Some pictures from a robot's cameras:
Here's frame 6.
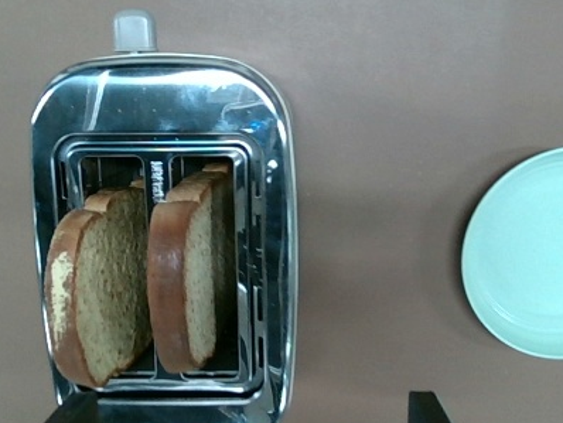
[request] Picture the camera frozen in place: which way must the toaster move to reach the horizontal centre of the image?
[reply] Right
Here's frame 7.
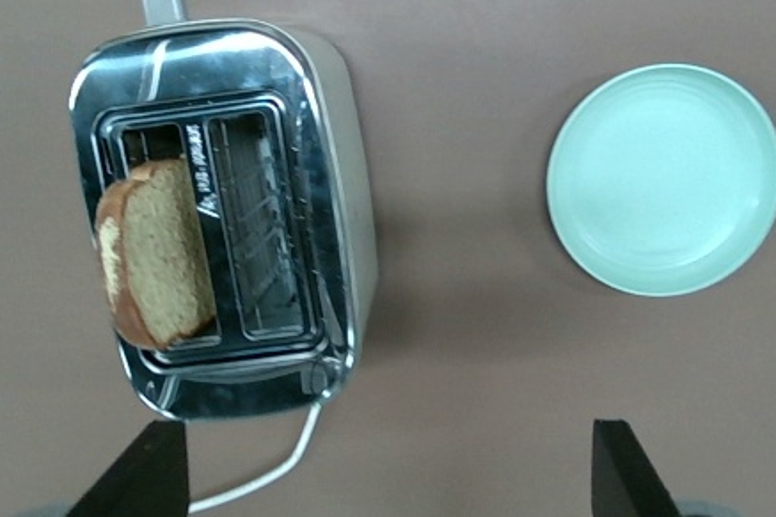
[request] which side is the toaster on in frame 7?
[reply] Left
